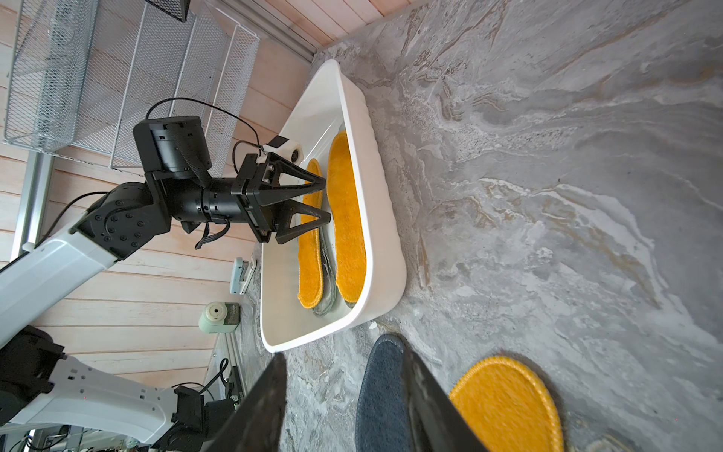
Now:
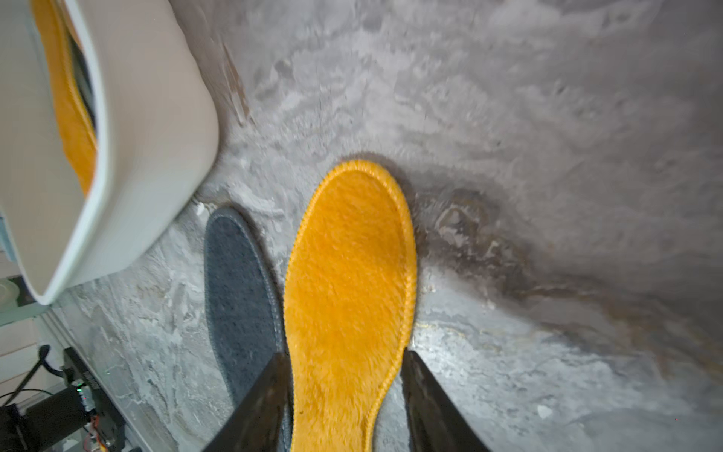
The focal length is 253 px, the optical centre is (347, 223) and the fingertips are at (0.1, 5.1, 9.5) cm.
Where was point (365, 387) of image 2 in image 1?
out of view
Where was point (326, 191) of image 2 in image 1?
[485, 370]
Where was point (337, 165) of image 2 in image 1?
[498, 356]
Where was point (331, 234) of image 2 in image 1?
[484, 406]
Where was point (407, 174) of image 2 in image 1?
[560, 391]
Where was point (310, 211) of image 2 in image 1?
[468, 377]
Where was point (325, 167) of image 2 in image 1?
[485, 349]
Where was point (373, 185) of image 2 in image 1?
[528, 388]
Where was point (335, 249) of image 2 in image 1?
[486, 420]
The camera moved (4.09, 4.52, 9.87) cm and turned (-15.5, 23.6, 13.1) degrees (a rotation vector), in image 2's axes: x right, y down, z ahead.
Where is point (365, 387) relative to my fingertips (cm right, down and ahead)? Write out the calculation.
In image 1: out of view, so can't triangulate
Depth ≈ 14.1 cm
Right of the camera ≈ 1.1 cm
Down from the camera ≈ 8.6 cm
Offset = (right, down, depth) - fingertips = (1.1, 8.6, 14.1) - (0.1, 5.1, 9.5) = (1.0, 3.5, 4.6) cm
Is that point where the fingertips would close? no
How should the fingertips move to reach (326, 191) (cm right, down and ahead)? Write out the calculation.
In image 1: (485, 370)
Lens distortion: small, but non-square pixels can throw off triangulation
Depth ≈ 13.9 cm
Right of the camera ≈ -1.1 cm
Down from the camera ≈ -1.6 cm
Offset = (right, down, depth) - fingertips = (-1.1, -1.6, 13.9) - (0.1, 5.1, 9.5) = (-1.2, -6.7, 4.4) cm
Is that point where the fingertips would close? no
